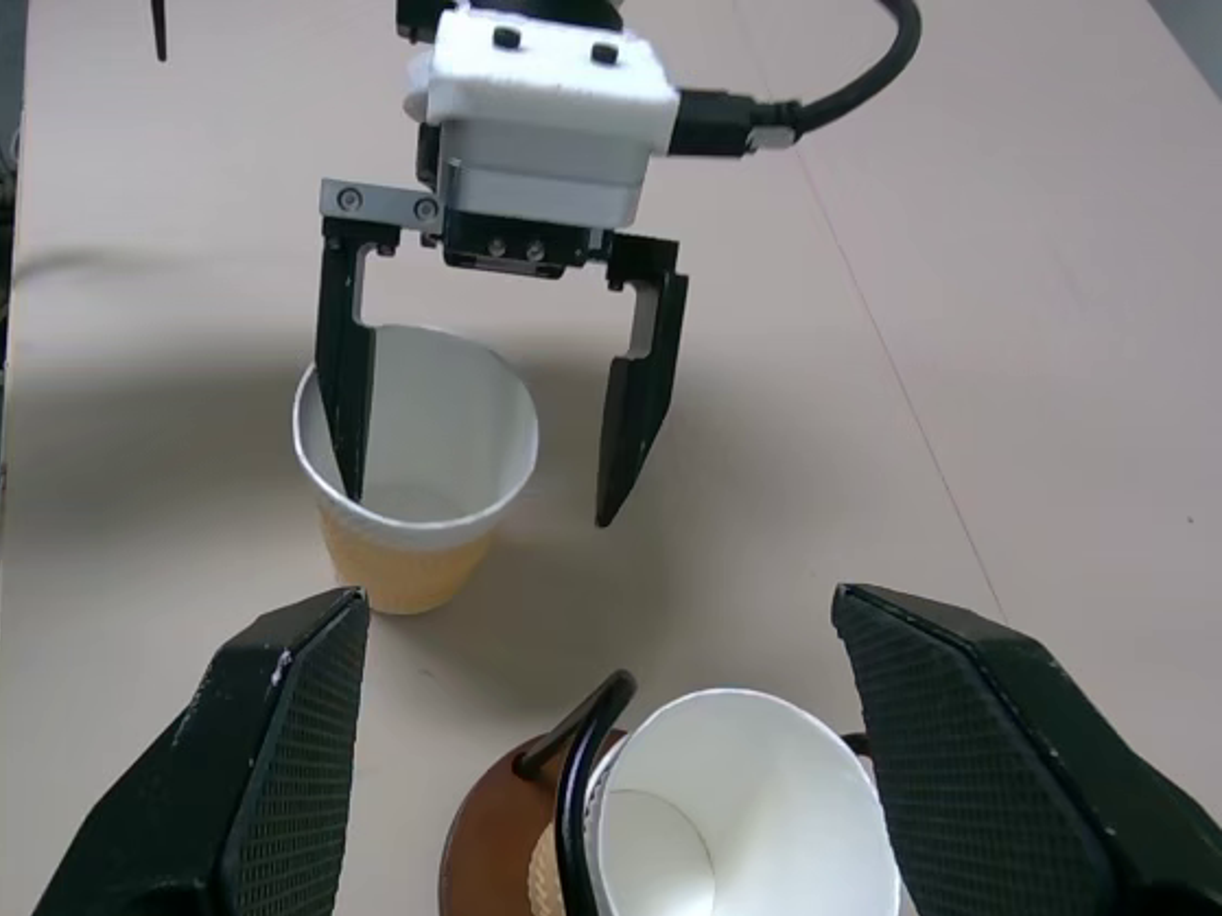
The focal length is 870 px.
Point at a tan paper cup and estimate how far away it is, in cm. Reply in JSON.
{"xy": [451, 438], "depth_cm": 29.7}
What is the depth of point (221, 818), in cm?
6.1
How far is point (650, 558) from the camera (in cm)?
35.5
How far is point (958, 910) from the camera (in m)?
0.08
